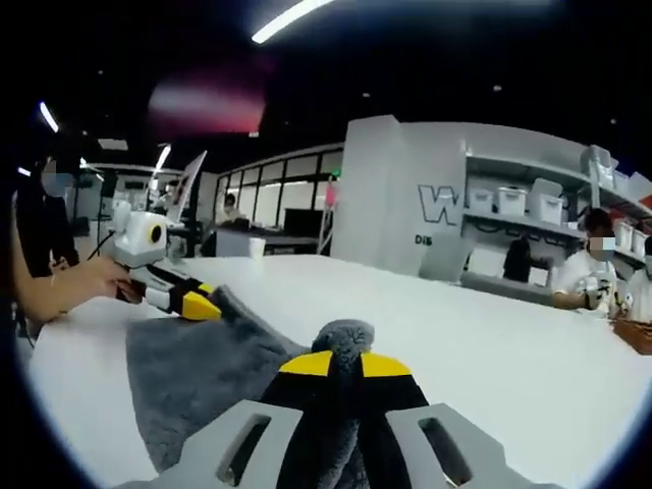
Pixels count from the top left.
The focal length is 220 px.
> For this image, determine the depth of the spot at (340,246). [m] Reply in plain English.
Maybe 2.92 m.
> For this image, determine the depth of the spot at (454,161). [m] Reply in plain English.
Maybe 2.19 m.
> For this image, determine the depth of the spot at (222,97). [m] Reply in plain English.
Maybe 0.51 m.
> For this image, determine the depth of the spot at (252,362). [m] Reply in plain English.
Maybe 0.18 m.
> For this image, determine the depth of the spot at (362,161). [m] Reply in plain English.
Maybe 2.74 m.
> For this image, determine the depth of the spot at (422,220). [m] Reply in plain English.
Maybe 2.43 m.
